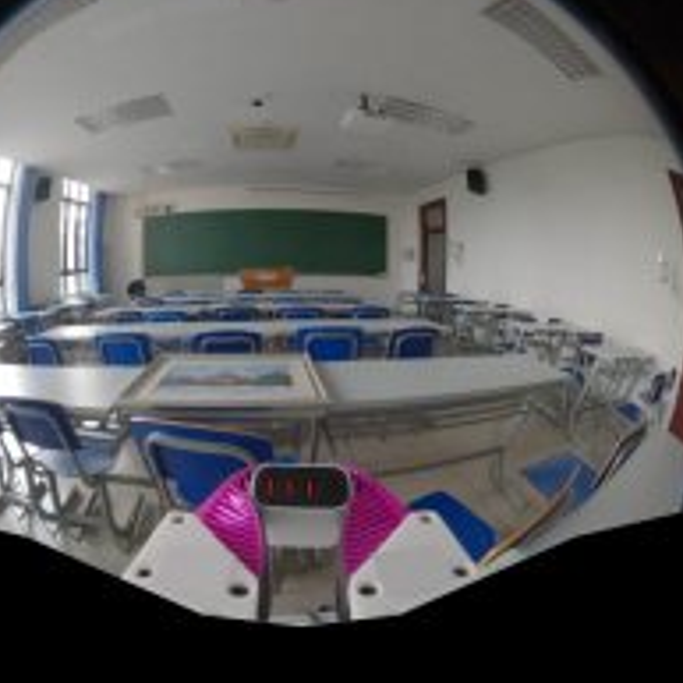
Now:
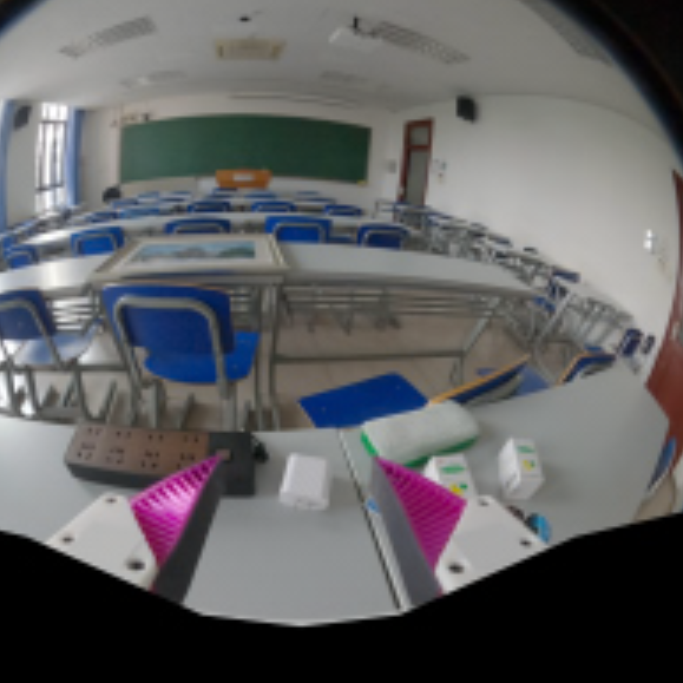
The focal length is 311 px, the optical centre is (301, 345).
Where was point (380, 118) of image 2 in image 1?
[395, 204]
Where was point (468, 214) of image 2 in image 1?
[490, 293]
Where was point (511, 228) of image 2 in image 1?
[532, 301]
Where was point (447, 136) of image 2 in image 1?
[461, 214]
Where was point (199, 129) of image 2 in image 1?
[221, 225]
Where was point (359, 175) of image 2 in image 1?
[379, 267]
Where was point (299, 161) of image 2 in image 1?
[320, 257]
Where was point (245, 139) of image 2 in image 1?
[267, 236]
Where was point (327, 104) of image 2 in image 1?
[343, 195]
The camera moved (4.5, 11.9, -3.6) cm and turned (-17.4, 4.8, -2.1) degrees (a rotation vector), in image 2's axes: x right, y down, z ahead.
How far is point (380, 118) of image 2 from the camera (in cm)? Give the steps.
Same point in image 1: (395, 204)
Lens distortion: too large to triangulate
Depth ≈ 563.3 cm
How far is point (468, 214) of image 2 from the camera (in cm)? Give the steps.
Same point in image 1: (490, 293)
Lens distortion: too large to triangulate
Depth ≈ 412.2 cm
